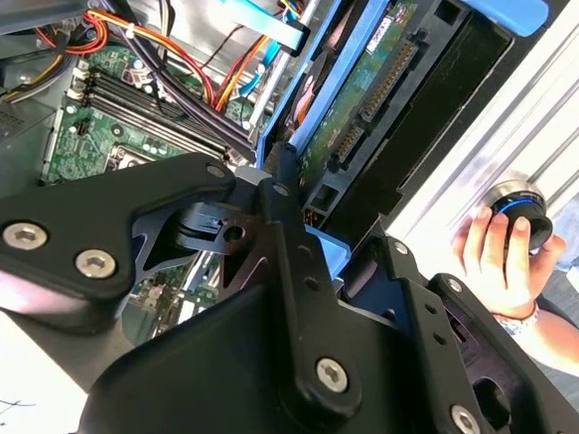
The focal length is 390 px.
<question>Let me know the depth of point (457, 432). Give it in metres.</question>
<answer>0.065</answer>
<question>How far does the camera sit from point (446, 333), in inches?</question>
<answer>3.5</answer>
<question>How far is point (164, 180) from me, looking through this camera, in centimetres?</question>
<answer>9.6</answer>
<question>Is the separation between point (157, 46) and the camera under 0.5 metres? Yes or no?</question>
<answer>Yes</answer>
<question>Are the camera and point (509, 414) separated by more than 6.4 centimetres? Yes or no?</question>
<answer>Yes</answer>
